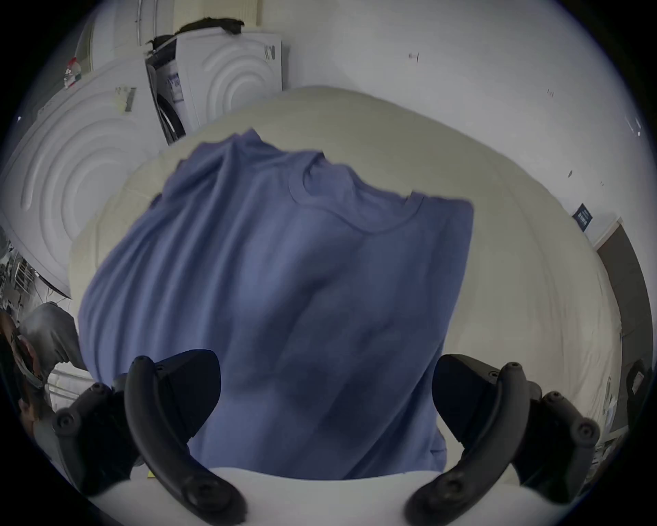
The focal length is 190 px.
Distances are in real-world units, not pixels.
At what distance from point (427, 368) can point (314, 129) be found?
417 mm

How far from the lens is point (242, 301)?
14.3 cm

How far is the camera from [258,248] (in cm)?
17.0

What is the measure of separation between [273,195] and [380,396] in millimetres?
219

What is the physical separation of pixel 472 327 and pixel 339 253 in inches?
5.68

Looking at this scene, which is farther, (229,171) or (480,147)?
(480,147)

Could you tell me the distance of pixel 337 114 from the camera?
396mm

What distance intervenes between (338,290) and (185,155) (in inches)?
15.40

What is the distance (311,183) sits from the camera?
218 mm

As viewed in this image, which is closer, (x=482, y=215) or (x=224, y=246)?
(x=224, y=246)

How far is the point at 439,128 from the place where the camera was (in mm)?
481

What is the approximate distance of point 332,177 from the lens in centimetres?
22.1

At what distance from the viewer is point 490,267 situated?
0.18m

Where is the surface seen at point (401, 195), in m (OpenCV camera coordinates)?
(0.091, -0.086, 0.224)

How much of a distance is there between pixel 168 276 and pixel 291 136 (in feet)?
1.00

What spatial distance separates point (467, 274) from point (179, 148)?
1.862 feet

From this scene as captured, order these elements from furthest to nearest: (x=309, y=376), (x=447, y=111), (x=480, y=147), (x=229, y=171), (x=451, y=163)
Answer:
(x=447, y=111) > (x=480, y=147) > (x=451, y=163) > (x=229, y=171) > (x=309, y=376)

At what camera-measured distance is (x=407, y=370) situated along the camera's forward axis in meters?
0.11

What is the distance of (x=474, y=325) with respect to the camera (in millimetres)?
144

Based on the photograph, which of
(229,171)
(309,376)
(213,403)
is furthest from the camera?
(229,171)

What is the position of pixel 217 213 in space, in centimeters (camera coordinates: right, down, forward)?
(-12.3, -5.5, 18.7)

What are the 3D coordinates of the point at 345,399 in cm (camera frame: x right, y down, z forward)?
(1.1, 9.3, 11.2)

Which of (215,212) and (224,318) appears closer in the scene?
(224,318)
